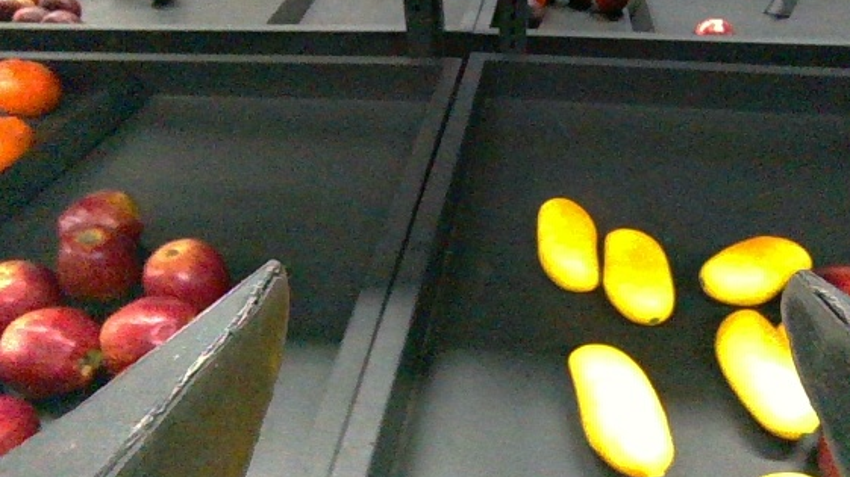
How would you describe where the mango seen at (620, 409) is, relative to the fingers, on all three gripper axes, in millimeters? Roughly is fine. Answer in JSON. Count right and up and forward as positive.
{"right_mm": 95, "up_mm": -333, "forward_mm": 226}
